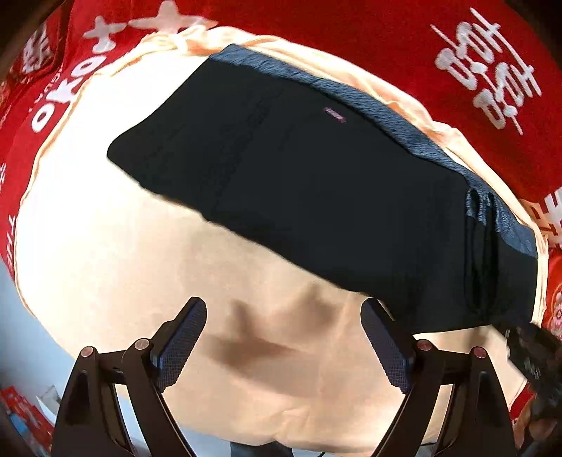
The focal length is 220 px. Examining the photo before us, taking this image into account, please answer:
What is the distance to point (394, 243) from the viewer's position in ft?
0.633

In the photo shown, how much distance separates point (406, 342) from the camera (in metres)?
0.069

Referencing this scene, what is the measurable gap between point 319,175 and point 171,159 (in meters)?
0.135

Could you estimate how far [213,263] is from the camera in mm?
168

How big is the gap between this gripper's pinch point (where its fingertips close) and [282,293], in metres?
0.044

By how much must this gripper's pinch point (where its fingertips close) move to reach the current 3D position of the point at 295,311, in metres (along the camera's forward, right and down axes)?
(0.044, 0.013, 0.022)

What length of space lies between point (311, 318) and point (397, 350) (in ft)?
0.369

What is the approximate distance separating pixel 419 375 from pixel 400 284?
0.156 meters

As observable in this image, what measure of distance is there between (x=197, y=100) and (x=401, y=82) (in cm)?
26.6

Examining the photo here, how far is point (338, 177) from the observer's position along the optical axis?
19.0 cm

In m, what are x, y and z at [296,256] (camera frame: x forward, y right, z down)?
(0.175, 0.013, 0.010)

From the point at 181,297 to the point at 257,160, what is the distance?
0.437ft

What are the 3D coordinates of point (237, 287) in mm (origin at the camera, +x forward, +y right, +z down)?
(169, -34, 35)

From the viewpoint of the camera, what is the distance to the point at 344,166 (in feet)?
0.633

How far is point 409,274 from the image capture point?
19.1cm

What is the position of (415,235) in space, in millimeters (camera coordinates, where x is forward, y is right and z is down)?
(197, 144, -9)

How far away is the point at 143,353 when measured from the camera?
70mm

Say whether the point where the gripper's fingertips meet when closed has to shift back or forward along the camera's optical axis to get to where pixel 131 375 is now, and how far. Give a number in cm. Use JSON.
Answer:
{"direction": "back", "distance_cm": 7.5}

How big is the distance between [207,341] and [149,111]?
0.807 feet

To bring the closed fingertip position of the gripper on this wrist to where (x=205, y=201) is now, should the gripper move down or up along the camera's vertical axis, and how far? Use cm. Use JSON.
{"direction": "up", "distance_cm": 6.9}

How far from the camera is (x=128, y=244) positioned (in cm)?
15.7

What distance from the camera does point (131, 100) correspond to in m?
0.175
